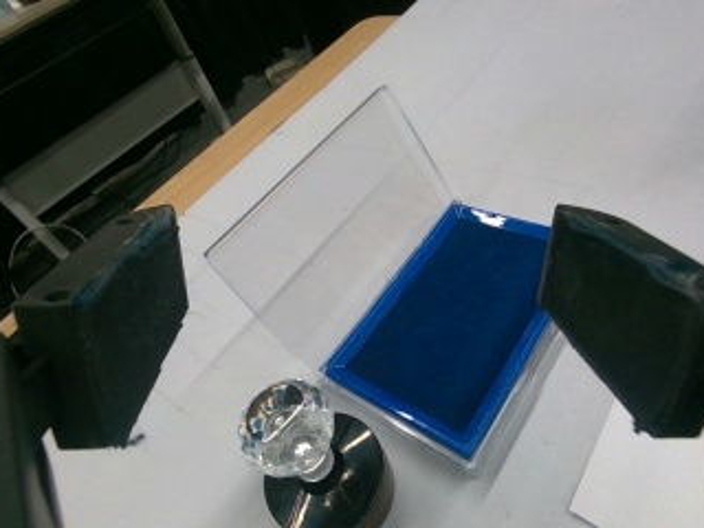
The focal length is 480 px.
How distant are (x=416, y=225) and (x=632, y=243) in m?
0.219

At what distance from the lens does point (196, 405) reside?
10.41 inches

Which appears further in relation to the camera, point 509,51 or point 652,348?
point 509,51

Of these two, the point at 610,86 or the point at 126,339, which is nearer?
the point at 126,339

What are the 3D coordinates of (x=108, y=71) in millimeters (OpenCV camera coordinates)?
(-776, -614, 1494)

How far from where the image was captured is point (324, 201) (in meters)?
0.250

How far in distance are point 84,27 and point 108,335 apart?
1695 millimetres

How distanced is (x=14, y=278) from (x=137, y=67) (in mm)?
786

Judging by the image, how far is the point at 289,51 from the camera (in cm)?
230.7

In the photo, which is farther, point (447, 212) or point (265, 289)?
point (447, 212)

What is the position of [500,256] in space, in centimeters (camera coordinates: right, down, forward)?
(8.0, -0.4, 25.9)

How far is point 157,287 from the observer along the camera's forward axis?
9.0cm

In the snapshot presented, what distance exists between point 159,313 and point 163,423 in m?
0.200

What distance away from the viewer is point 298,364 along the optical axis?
265 mm

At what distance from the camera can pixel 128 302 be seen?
3.10 inches

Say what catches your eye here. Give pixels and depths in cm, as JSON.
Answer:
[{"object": "lid", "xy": [335, 236], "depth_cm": 26.0}, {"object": "stamp", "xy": [304, 443], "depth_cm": 16.0}, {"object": "case", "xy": [447, 331], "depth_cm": 23.6}]

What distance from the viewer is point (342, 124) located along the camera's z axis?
0.248 m

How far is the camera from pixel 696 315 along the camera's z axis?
6.9cm
